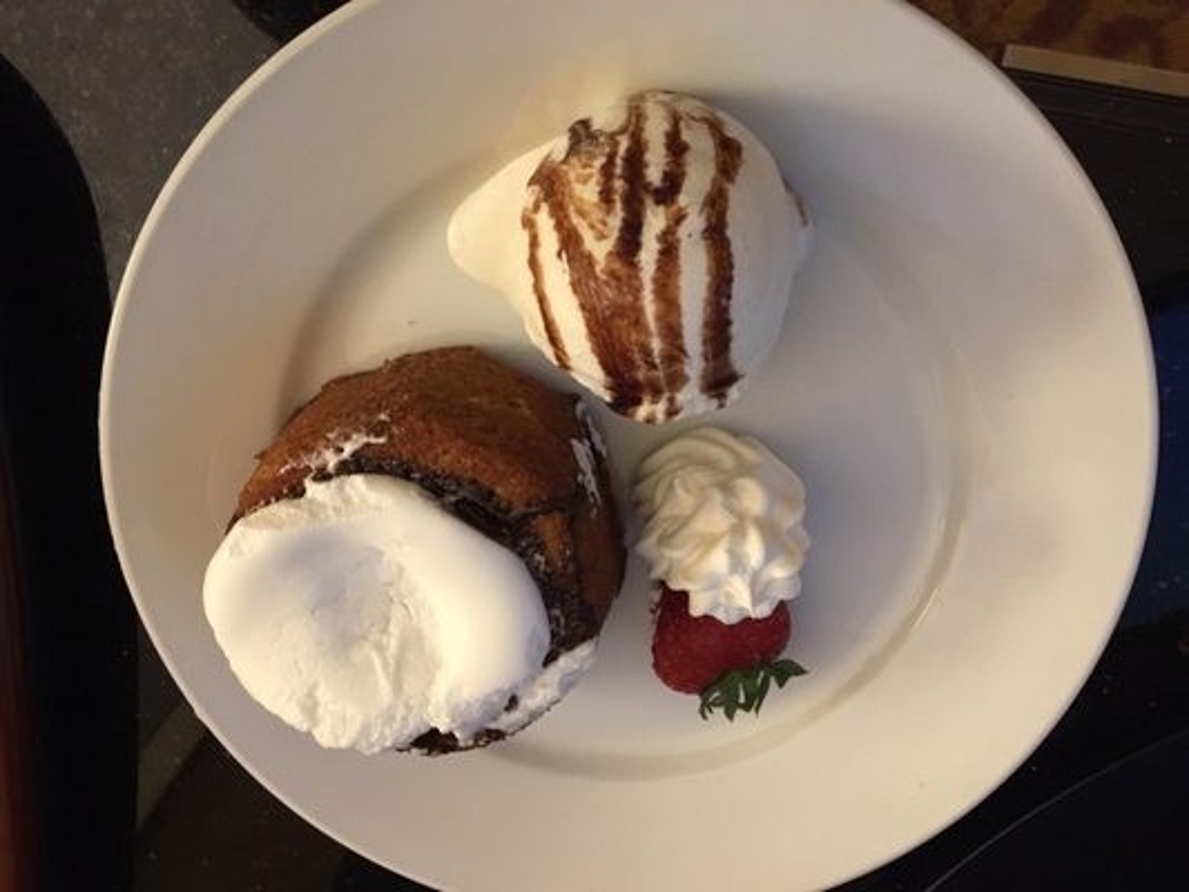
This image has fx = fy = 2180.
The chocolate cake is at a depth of 483 millimeters.
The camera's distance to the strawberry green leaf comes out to 525 millimeters.
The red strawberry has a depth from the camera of 519 millimeters.
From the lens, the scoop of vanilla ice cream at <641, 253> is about 466 millimeters away.
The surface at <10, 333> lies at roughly 550 millimeters from the camera.
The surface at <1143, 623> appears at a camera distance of 558 millimeters.
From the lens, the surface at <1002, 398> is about 511 millimeters away.
